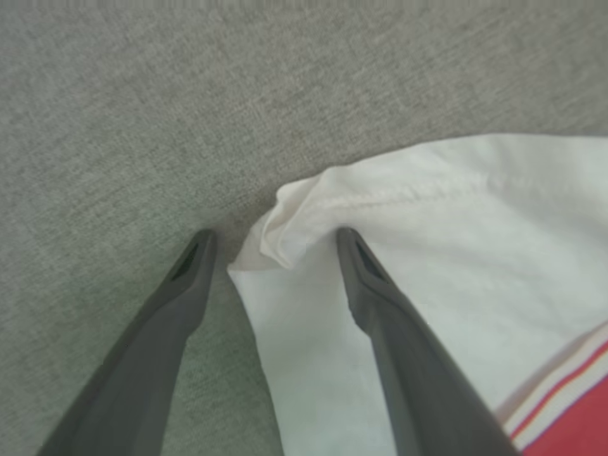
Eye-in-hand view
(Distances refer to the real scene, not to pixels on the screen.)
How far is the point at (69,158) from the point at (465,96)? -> Approximately 11.9 cm.
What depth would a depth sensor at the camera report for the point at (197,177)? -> Approximately 8.9 cm.
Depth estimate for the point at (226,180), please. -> Approximately 9.1 cm.
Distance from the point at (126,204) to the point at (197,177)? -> Approximately 2.3 cm.
